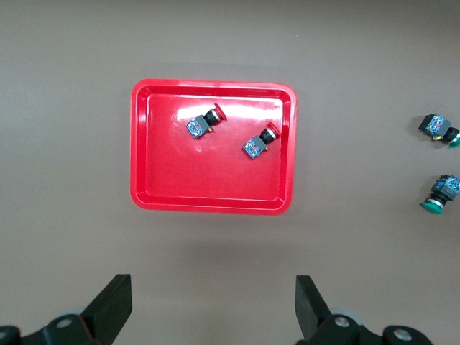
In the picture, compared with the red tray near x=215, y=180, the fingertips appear lower.
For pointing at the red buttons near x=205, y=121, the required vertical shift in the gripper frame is up.
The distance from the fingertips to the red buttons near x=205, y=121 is 0.42 m.
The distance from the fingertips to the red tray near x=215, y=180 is 0.43 m.
